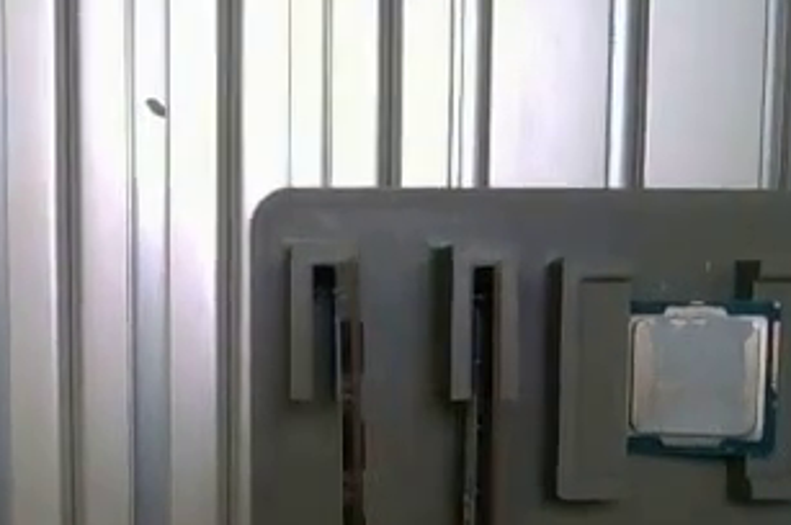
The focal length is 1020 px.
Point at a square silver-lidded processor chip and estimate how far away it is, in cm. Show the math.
Location: (699, 356)
Edge pixels: (702, 304), (702, 449)
Size in the image = 449 − 304 = 145 px
Actual size ≈ 3.5 cm
Depth = focal length × actual size ÷ size in the image = 1020 × 3.5 ÷ 145 = 24.6 cm
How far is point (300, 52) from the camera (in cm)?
24.9
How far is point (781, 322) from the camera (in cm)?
24.0
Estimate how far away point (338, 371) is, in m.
0.24
